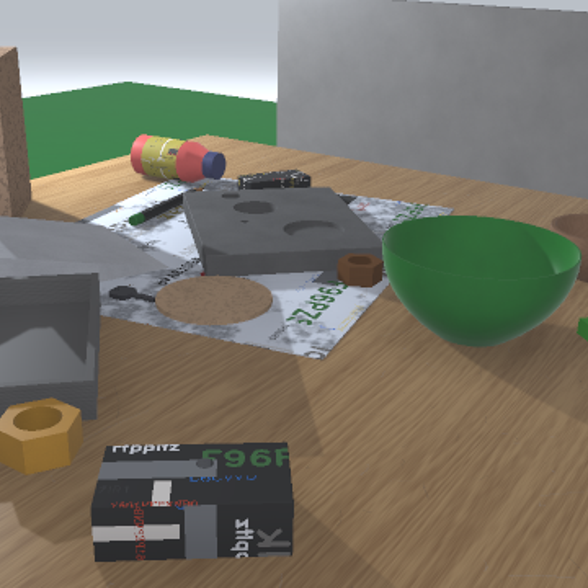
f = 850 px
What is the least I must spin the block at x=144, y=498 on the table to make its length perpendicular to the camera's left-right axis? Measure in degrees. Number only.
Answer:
86
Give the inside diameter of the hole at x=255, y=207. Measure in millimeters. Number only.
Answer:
43
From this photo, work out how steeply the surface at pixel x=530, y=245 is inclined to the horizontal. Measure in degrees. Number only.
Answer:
78
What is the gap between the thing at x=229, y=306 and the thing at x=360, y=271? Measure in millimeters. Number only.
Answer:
64
